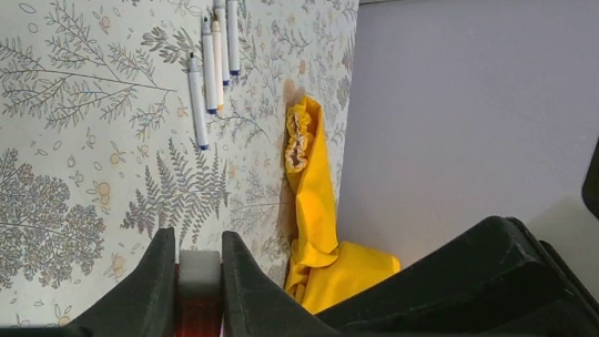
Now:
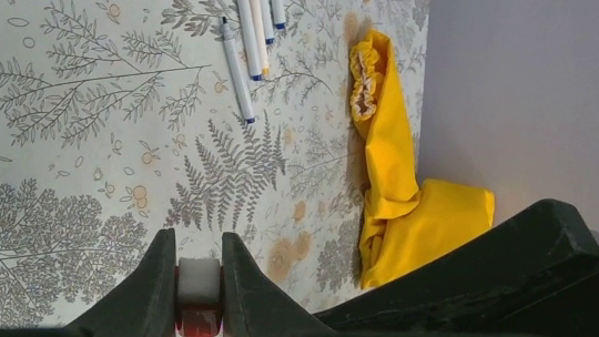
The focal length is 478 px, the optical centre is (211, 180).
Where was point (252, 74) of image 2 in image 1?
[209, 108]
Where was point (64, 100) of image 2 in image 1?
[54, 86]
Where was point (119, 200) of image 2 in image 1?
[85, 191]
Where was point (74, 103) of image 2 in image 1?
[61, 92]
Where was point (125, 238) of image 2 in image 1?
[86, 230]
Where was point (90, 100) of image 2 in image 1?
[75, 92]
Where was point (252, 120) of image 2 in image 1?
[205, 147]
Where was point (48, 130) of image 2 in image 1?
[35, 109]
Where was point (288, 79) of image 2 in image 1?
[237, 121]
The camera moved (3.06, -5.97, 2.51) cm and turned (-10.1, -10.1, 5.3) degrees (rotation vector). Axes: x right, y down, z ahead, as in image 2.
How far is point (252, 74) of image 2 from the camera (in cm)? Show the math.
Same point in image 1: (209, 108)
Lens distortion: small
With the camera's turn undone = (209, 108) rotated by (10.1, 10.1, -5.3) degrees = (285, 13)
Parallax in y = 13 - 74 = -61 px
Pixels from centre = 13 - 180 = -167 px
Depth = (focal length * move down - pixels from centre * move ahead) / parallax = (478 * (-5.97) - (-167) * 2.51) / (-61) = (-2853.66 - (-419.17)) / (-61) = -2434.49 / (-61) = 39.9 cm
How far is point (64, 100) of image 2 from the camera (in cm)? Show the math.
Same point in image 1: (54, 86)
Lens distortion: small
With the camera's turn undone = (54, 86) rotated by (10.1, 10.1, -5.3) degrees = (126, 12)
Parallax in y = 12 - 100 = -88 px
Pixels from centre = 12 - 180 = -168 px
Depth = (focal length * move down - pixels from centre * move ahead) / parallax = (478 * (-5.97) - (-168) * 2.51) / (-88) = (-2853.66 - (-421.68)) / (-88) = -2431.98 / (-88) = 27.6 cm
